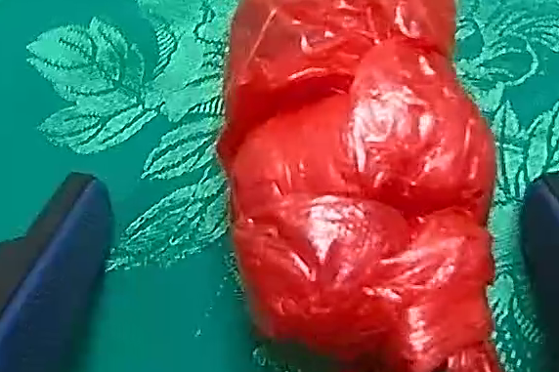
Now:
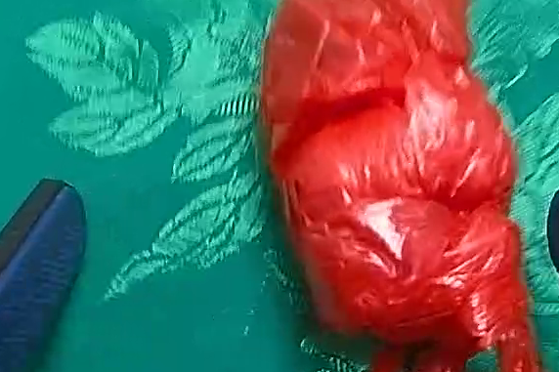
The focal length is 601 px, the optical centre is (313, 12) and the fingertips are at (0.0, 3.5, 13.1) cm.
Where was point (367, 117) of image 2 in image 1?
[313, 108]
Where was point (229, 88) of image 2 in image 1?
[209, 87]
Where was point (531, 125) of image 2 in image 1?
[540, 127]
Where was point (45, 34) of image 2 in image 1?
[45, 39]
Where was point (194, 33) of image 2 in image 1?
[181, 34]
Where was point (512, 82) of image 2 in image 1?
[520, 80]
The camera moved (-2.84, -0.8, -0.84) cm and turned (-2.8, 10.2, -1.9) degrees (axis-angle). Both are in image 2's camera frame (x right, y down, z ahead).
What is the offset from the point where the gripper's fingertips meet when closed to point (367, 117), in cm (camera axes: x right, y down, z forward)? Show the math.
Match in image 1: (313, 108)
Lens distortion: small
Without the rotation = (313, 108) rotated by (2.8, -10.2, 1.9) degrees = (202, 78)
Shift in x = 202 − 367 = -165 px
Pixels from centre = 202 − 313 = -111 px
Depth = (focal length × move right − pixels from centre × move ahead) ÷ shift = (601 × (-2.84) − (-111) × (-0.84)) ÷ (-165) = (-1706.84 − 93.24) ÷ (-165) = -1800.08 ÷ (-165) = 10.9 cm
Right of the camera = (x − centre x) × depth ÷ focal length = (367 − 313) × 10.9 ÷ 601 = 1.0 cm
Down from the camera = (y − centre y) × depth ÷ focal length = (117 − 12) × 10.9 ÷ 601 = 1.9 cm
Offset = (right, down, depth) − fingertips = (1.0, 1.9, 10.9) − (0.0, 3.5, 13.1) = (1.0, -1.6, -2.2) cm
Would closing now pinch that exact spot? no
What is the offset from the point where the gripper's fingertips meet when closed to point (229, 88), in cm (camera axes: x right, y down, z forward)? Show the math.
Match in image 1: (209, 87)
Lens distortion: small
Without the rotation = (209, 87) rotated by (2.8, -10.2, 1.9) degrees = (93, 55)
Shift in x = 93 − 229 = -136 px
Pixels from centre = 93 − 313 = -220 px
Depth = (focal length × move right − pixels from centre × move ahead) ÷ shift = (601 × (-2.84) − (-220) × (-0.84)) ÷ (-136) = (-1706.84 − 184.8) ÷ (-136) = -1891.64 ÷ (-136) = 13.9 cm
Right of the camera = (x − centre x) × depth ÷ focal length = (229 − 313) × 13.9 ÷ 601 = -1.9 cm
Down from the camera = (y − centre y) × depth ÷ focal length = (88 − 12) × 13.9 ÷ 601 = 1.8 cm
Offset = (right, down, depth) − fingertips = (-1.9, 1.8, 13.9) − (0.0, 3.5, 13.1) = (-1.9, -1.7, 0.8) cm
Would closing now pinch that exact spot? maybe
